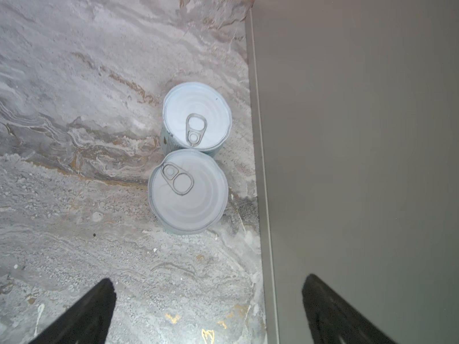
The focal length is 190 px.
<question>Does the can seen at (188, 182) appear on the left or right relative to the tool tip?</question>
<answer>Left.</answer>
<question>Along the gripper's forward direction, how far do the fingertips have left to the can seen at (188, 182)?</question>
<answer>Around 9.9 centimeters.</answer>
